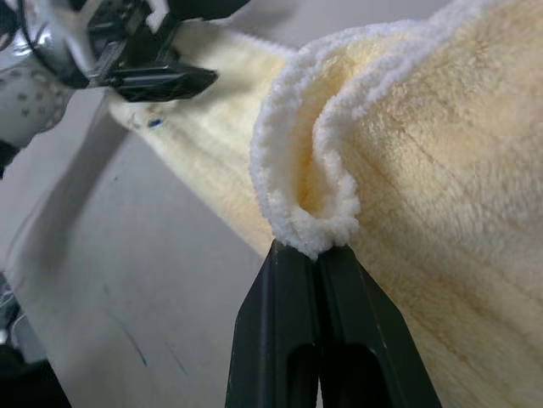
Prompt: depth from camera for pixel (367,253)
Response: 92 mm.

Prompt: Give me the range from the camera to pixel (170,263).
Response: 209 mm.

Prompt: How far does the camera sit from pixel (139,86)?
Response: 215 mm.

Prompt: the camera and pixel (417,119) more than 40 mm apart?
Response: Yes.

Prompt: If you measured from the camera, how much farther would pixel (197,223) be than pixel (410,232)?
Response: 119 mm.

Prompt: What depth does the camera see pixel (151,291) at?
Response: 208 mm.

Prompt: How long would a straight line from pixel (367,253) to pixel (197,223) be?
Response: 137 mm.

